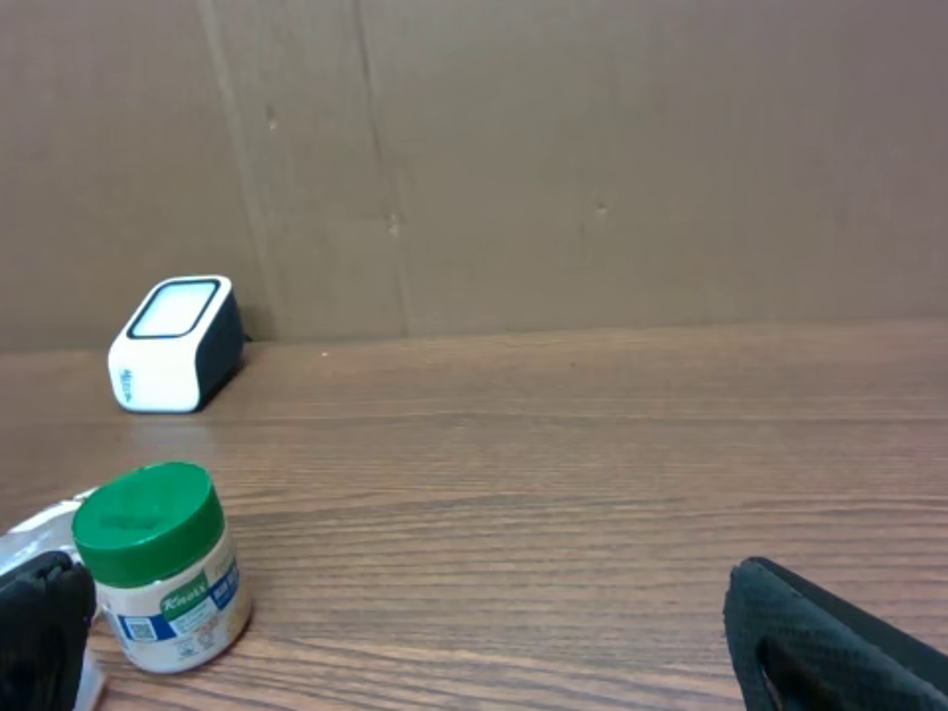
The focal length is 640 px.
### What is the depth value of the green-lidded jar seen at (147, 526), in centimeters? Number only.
29.0

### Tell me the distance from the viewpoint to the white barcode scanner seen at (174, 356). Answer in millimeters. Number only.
556

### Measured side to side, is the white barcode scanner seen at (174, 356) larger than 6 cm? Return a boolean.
True

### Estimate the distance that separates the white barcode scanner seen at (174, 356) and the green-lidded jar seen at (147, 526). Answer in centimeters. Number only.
29.1

